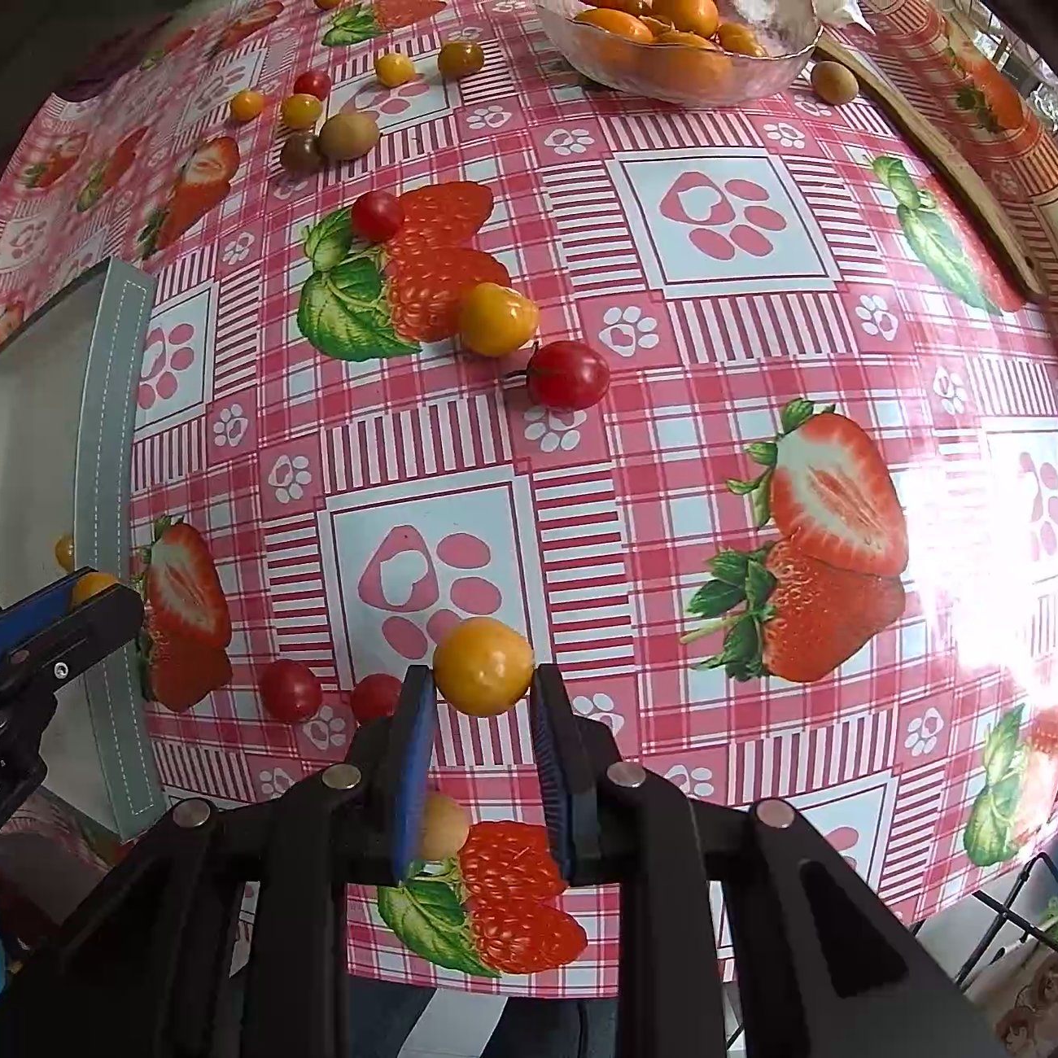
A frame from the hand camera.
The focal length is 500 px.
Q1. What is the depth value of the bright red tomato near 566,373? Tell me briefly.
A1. That's 13.5 cm.

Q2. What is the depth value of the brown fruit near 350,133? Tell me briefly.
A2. That's 15.3 cm.

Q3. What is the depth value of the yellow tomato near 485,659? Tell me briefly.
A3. That's 11.3 cm.

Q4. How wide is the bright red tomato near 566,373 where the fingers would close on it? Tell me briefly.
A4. I'd say 2.4 cm.

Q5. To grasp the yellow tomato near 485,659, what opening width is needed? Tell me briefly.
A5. Maybe 2.3 cm.

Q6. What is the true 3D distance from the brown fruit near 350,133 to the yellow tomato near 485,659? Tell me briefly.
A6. Straight line: 21.6 cm.

